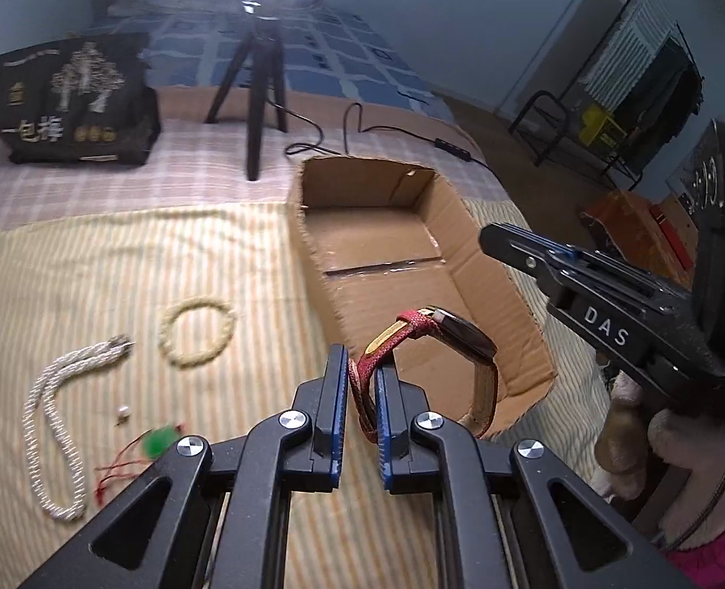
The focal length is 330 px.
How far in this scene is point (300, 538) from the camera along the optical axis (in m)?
0.18

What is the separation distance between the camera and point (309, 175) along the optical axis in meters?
0.29

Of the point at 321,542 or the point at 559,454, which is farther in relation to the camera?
the point at 559,454

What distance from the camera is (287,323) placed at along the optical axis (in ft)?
0.85

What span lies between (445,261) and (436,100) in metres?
0.56

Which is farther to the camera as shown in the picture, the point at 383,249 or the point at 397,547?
the point at 383,249

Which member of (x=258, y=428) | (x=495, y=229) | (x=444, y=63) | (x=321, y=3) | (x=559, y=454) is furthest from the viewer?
(x=444, y=63)

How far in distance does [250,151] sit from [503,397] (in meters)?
0.37

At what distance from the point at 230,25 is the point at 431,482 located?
100.1cm

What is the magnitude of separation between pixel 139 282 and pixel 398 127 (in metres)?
0.46

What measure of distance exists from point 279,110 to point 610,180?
3342mm

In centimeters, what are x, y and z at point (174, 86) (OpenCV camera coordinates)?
(-29.0, -31.4, 37.1)

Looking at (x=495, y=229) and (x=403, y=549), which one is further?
(x=403, y=549)

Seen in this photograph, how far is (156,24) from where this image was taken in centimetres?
51.6

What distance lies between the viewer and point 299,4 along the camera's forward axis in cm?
71.6

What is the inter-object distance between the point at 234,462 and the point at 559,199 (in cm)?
183.6

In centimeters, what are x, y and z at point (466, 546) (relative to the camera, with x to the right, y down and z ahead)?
(1.8, 4.5, 4.4)

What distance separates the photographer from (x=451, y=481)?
0.06 m

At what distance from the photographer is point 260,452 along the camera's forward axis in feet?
0.22

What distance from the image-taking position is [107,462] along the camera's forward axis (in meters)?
0.15

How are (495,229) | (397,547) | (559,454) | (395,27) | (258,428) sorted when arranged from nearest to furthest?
(258,428) → (495,229) → (397,547) → (559,454) → (395,27)

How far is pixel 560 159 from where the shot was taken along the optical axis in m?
1.83

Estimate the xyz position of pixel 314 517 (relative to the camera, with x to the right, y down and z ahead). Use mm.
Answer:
(-32, 156, 191)
